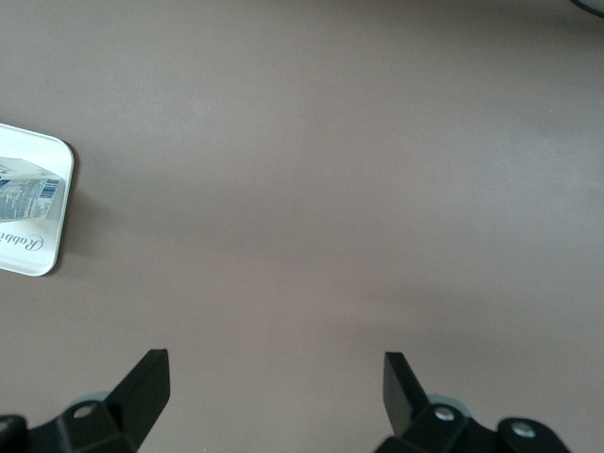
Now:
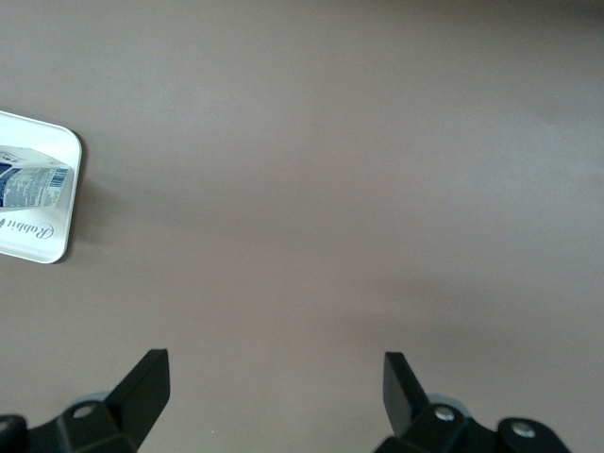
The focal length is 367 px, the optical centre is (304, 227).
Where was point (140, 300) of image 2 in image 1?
[131, 313]
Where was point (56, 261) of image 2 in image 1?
[45, 274]
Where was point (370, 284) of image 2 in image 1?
[365, 297]
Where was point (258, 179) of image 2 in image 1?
[252, 191]
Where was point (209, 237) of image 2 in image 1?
[202, 249]
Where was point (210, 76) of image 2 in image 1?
[205, 88]
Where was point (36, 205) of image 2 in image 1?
[25, 216]
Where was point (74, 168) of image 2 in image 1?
[65, 179]
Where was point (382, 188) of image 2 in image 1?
[378, 200]
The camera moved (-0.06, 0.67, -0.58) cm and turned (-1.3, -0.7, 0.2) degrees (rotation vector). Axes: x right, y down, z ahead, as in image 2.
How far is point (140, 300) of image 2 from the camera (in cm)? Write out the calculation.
In image 1: (131, 313)
Lens distortion: small
Without the rotation = (131, 313) rotated by (1.3, 0.7, -0.2) degrees = (138, 304)
Disparity in y = 304 − 300 = 4 px, too small to triangulate
Depth ≈ 60.3 cm
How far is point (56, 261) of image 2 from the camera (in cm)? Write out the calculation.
In image 1: (45, 274)
Lens distortion: small
Without the rotation = (45, 274) rotated by (1.3, 0.7, -0.2) degrees = (52, 266)
Disparity in y = 266 − 261 = 5 px, too small to triangulate
Depth ≈ 59.4 cm
